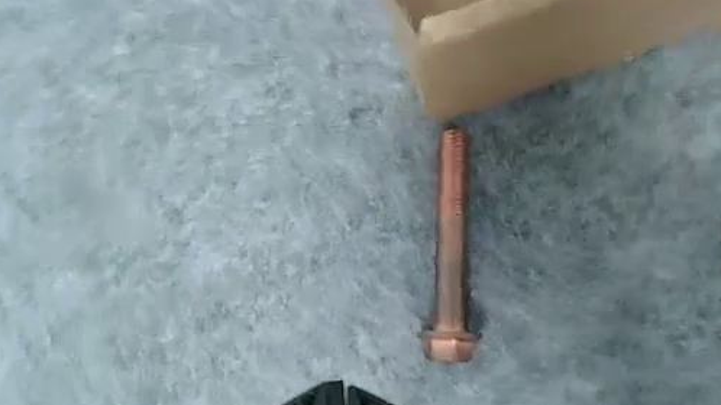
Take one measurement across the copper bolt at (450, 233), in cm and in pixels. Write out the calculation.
Actual size ≈ 7.6 cm
Edge pixels: (450, 129), (450, 362)
Size in pixels = 362 - 129 = 233 px
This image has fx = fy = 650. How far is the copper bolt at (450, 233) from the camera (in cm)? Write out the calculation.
Depth = focal length × actual size / size in pixels = 650 × 7.6 / 233 = 21.2 cm
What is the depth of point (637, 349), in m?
0.210
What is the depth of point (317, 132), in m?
0.225
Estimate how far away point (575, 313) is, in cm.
21.3
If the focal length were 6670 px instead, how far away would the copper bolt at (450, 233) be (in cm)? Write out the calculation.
Depth = focal length × actual size / size in pixels = 6670 × 7.6 / 233 = 217.6 cm
